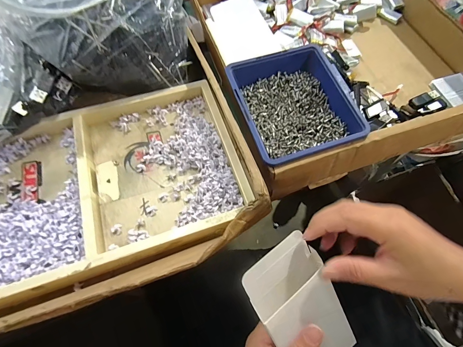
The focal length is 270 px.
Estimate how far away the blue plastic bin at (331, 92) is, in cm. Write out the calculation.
Edge pixels: (242, 118), (344, 84)
True size ~ 12.7 cm
Size in pixels = sqrt((344 - 242)**2 + (118 - 84)**2) = 108 px
Depth = focal length * true size / size in pixels = 270 * 12.7 / 108 = 31.8 cm
